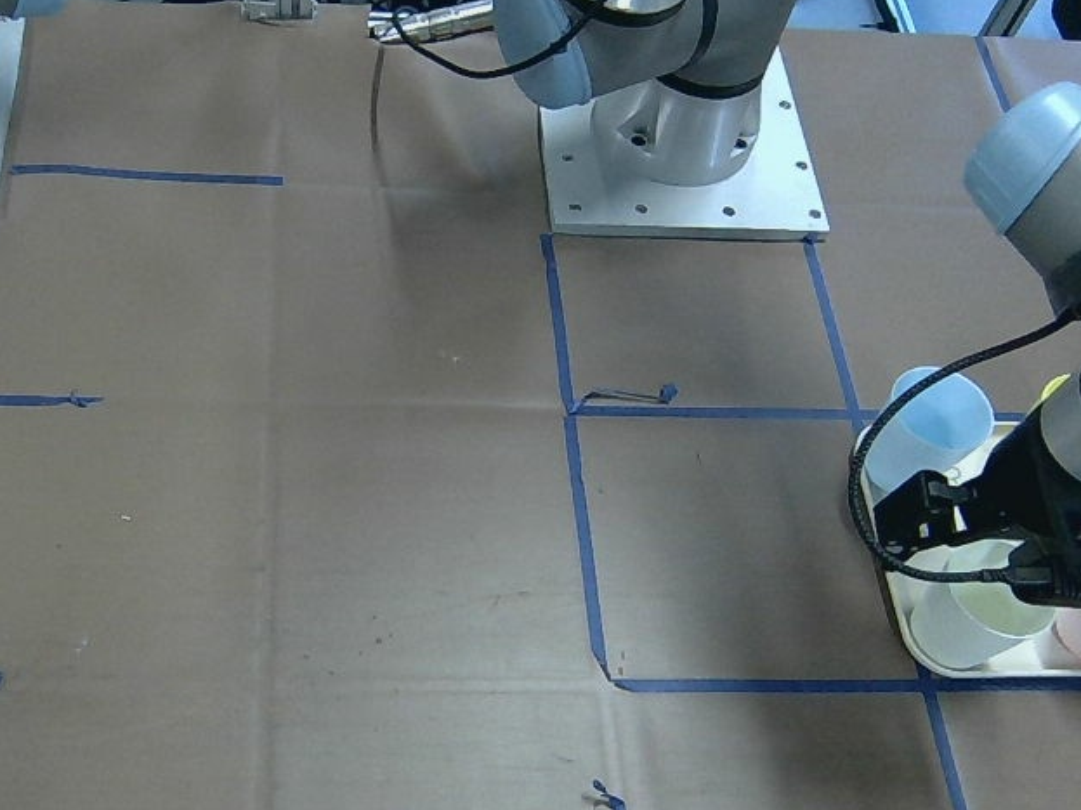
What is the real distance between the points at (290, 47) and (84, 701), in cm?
67.3
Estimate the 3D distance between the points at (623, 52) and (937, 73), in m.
0.49
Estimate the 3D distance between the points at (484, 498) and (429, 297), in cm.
20.1
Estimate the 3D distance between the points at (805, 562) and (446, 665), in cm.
29.4
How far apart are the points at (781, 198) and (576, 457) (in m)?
0.34
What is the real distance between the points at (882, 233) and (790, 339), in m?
0.16
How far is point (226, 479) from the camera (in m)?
0.94
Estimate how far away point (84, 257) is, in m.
1.04
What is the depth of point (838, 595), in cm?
91.0
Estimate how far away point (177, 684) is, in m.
0.85
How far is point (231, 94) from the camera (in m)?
1.15
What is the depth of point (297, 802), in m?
0.81
